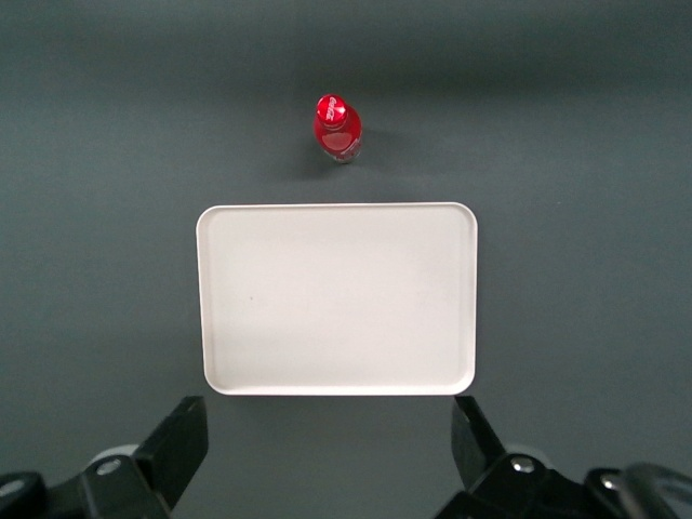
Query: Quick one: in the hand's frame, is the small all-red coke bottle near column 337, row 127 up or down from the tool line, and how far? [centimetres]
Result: Up 15.1 centimetres
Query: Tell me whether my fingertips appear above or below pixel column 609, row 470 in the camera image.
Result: Above
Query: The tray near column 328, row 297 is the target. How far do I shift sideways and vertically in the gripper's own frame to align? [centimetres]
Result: Left 2.4 centimetres, down 5.2 centimetres
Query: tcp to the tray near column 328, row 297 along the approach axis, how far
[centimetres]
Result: 41.5 centimetres
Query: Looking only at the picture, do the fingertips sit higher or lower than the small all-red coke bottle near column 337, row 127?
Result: Lower
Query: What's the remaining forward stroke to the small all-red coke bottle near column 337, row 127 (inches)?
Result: 11.1 inches
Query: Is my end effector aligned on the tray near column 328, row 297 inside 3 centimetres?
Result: No
